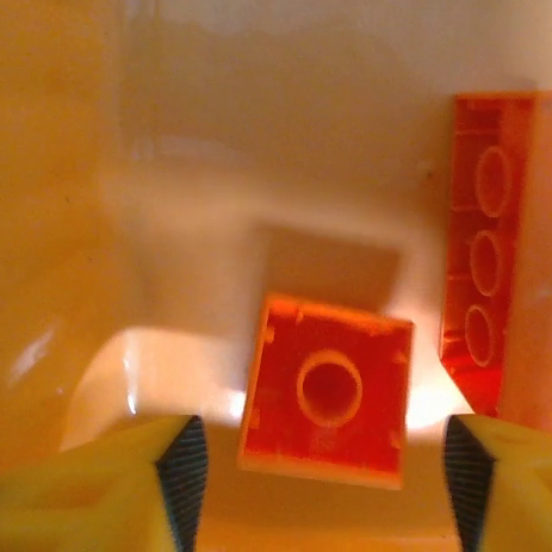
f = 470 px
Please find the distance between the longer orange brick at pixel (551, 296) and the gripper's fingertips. 5.0 cm
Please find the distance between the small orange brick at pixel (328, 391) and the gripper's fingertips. 1.0 cm
